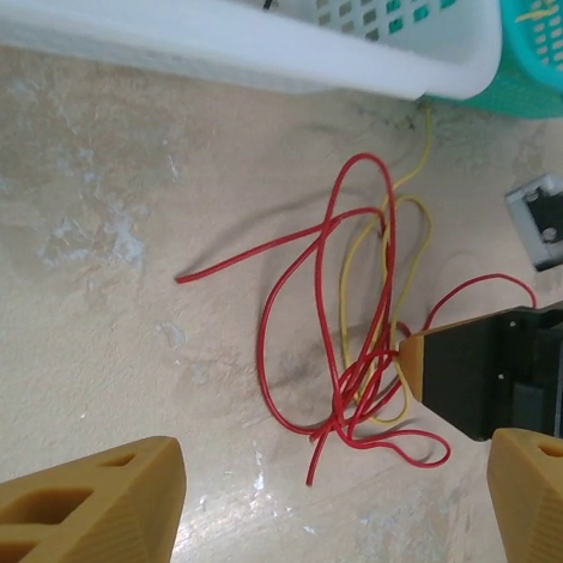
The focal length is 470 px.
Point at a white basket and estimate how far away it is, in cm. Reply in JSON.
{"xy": [249, 44], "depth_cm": 12.7}
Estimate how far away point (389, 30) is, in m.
0.234
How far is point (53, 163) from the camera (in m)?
0.188
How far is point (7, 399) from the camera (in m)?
0.172
